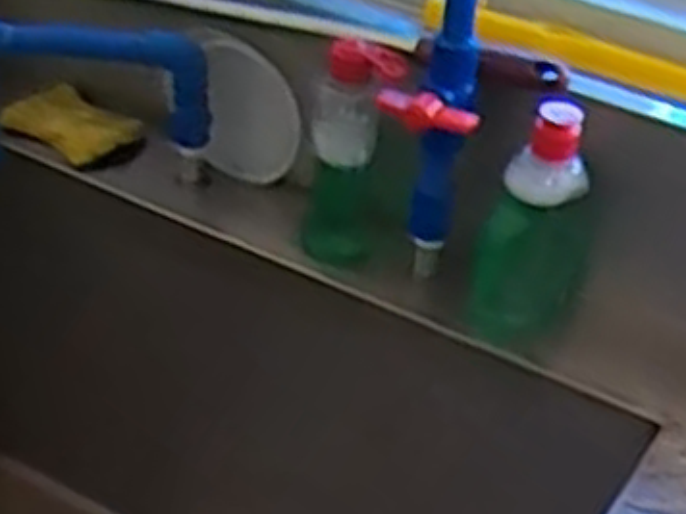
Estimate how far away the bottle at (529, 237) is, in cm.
81.0
